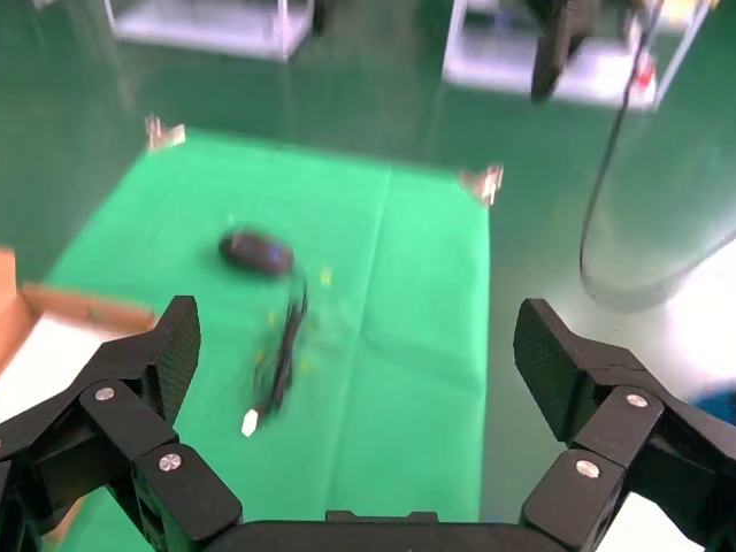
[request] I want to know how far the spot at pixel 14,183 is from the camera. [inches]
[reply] 70.7 in
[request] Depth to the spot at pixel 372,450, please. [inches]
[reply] 20.5 in
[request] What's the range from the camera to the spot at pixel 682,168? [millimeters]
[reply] 2110 mm
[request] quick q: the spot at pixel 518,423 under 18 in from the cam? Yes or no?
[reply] no
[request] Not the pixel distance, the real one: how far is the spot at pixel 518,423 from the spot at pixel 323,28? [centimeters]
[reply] 270.7 cm
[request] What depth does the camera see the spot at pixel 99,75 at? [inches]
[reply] 91.4 in
